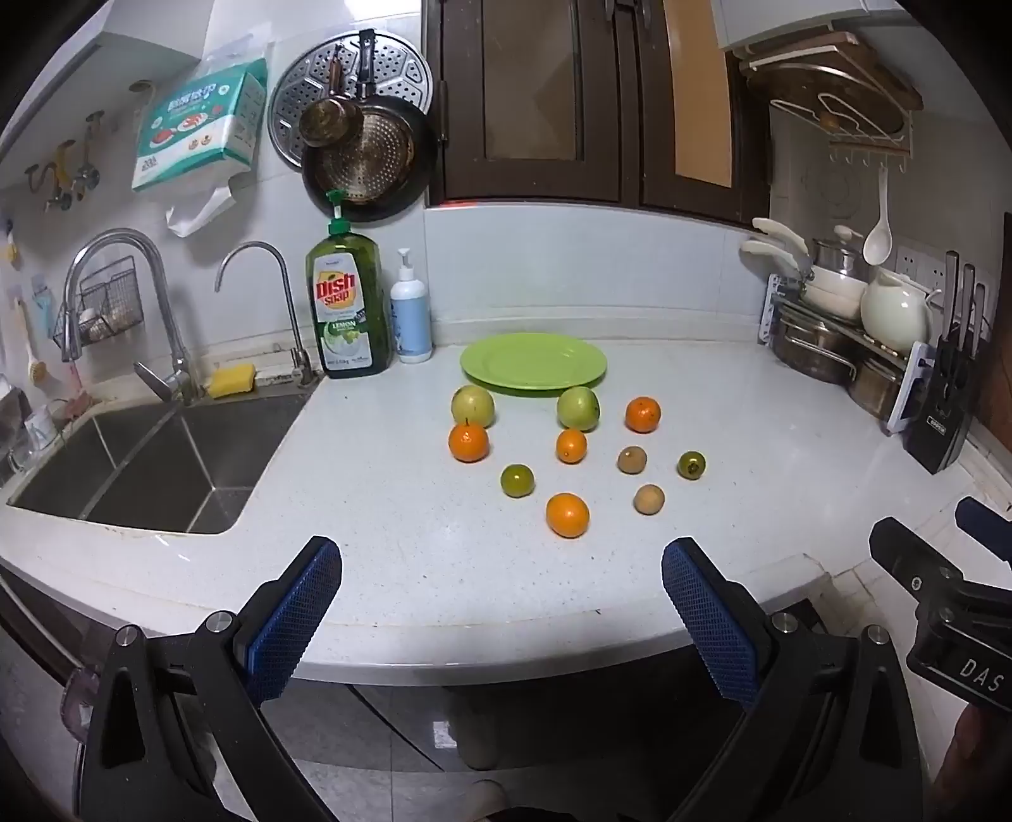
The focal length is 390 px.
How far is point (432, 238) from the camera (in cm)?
59.4
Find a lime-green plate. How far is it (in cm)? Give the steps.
Pixel: (507, 361)
Edges: (460, 361), (606, 361)
Size in pixels = 606 − 460 = 146 px
Real size ≈ 21.8 cm
Distance = focal length × real size ÷ size in pixels = 390 × 21.8 ÷ 146 = 58.2 cm
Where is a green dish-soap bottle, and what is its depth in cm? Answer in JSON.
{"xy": [342, 263], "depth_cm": 48.3}
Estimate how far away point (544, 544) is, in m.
0.30
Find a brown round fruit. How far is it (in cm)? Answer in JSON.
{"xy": [634, 458], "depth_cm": 35.7}
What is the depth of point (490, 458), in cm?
39.6
